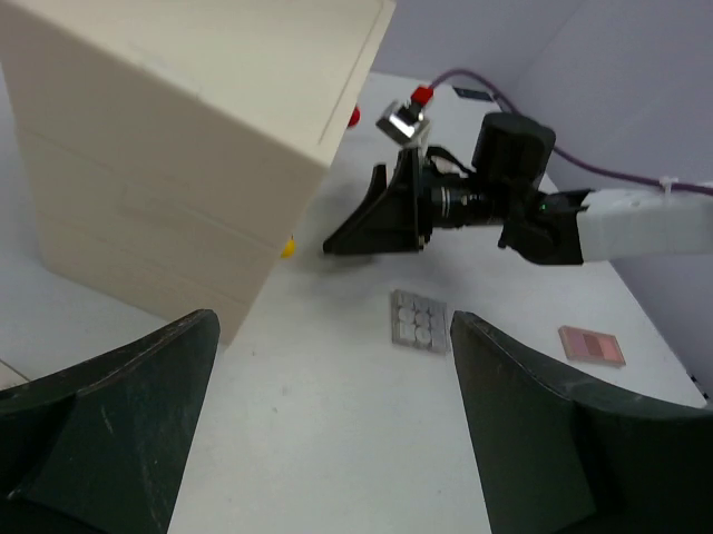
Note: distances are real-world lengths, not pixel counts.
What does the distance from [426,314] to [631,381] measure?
0.351 m

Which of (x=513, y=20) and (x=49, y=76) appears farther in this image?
(x=513, y=20)

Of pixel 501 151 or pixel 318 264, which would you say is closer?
pixel 501 151

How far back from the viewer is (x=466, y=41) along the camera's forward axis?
795 millimetres

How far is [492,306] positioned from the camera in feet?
1.903

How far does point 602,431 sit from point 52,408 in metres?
0.084

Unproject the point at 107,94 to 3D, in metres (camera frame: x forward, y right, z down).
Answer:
(0.213, -0.119, -0.088)

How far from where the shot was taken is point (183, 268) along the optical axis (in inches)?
12.04

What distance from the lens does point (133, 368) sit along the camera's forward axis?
0.094m

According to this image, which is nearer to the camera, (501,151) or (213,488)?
(213,488)

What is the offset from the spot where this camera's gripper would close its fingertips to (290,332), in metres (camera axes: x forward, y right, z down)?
(0.286, -0.052, 0.044)

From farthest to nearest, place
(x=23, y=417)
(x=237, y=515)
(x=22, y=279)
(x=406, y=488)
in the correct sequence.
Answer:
(x=406, y=488)
(x=22, y=279)
(x=237, y=515)
(x=23, y=417)

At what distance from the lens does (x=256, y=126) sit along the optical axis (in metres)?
0.215

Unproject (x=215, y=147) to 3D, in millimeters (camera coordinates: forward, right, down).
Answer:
(221, -67, -63)

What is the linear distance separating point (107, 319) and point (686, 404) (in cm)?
78.0

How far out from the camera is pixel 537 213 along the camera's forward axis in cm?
41.8

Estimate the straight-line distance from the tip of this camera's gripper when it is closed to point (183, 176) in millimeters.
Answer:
139

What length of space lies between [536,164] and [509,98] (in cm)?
65.9

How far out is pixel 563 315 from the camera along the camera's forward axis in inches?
24.93

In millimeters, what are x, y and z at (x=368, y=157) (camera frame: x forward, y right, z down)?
(633, 29, -165)

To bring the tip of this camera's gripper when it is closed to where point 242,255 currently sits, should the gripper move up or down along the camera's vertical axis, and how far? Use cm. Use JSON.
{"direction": "up", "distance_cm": 2.7}

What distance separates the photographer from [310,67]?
26.2cm

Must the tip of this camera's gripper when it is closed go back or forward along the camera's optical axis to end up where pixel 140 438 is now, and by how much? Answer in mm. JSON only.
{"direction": "back", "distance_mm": 51}

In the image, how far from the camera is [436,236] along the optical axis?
1.983 ft

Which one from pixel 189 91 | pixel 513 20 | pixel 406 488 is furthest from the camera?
pixel 513 20

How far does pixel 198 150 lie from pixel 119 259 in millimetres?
144

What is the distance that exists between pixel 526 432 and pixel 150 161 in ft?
0.741
